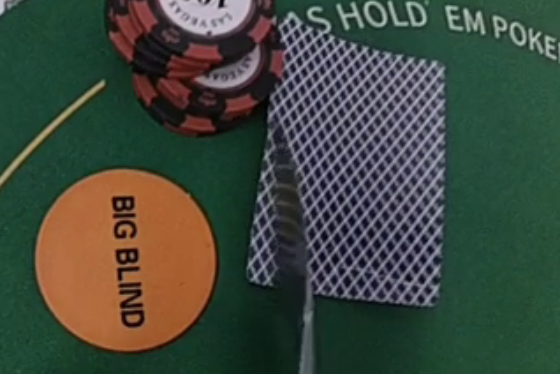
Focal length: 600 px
**Question:** To find the orange disc in a copy of this photo rotated 180 degrees, should you look on the left or right?
**Answer:** right

**Question:** Should a rope on the orange disc be pulled leftwards to centre it in the frame?
**Answer:** no

